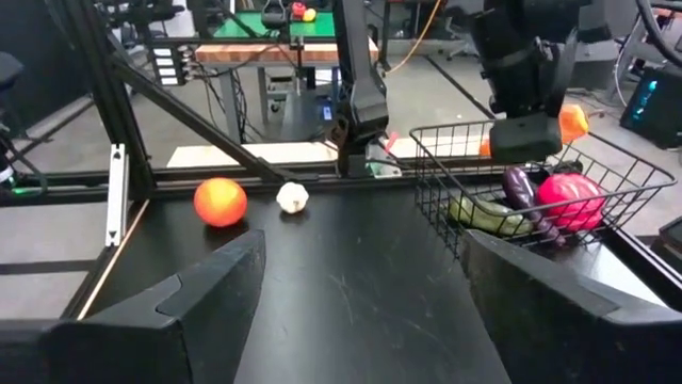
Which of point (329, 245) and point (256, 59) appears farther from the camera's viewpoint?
point (256, 59)

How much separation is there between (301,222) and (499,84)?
13.10 inches

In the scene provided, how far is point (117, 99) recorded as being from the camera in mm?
498

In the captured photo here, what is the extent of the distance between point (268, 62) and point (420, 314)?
1375 mm

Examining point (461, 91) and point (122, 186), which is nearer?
point (122, 186)

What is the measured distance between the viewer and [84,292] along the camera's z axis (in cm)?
42.8

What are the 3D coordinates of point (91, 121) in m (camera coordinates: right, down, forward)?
(-2.125, -0.599, 2.945)

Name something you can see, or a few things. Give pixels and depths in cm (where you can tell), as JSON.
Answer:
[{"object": "cucumber", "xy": [485, 214]}, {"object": "eggplant", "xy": [522, 192], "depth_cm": 54.9}, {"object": "orange tomato", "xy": [221, 201], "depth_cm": 49.6}]

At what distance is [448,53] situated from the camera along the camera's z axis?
15.165ft

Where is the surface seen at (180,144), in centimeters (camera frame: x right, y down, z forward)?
(-115.5, -33.8, 251.6)

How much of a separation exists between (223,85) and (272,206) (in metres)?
1.145

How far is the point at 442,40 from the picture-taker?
4609mm

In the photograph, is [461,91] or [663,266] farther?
[461,91]

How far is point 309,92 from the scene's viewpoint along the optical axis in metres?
2.751

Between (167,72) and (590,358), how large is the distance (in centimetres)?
183.9

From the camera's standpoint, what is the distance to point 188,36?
5.135ft

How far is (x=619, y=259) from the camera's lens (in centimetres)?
48.4

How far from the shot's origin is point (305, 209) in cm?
57.1
